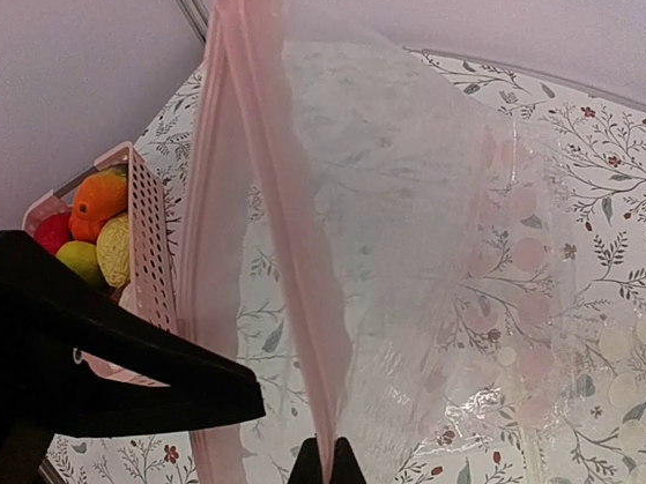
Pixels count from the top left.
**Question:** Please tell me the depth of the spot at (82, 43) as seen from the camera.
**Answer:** 18.8 in

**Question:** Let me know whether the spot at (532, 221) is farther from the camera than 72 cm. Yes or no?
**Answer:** no

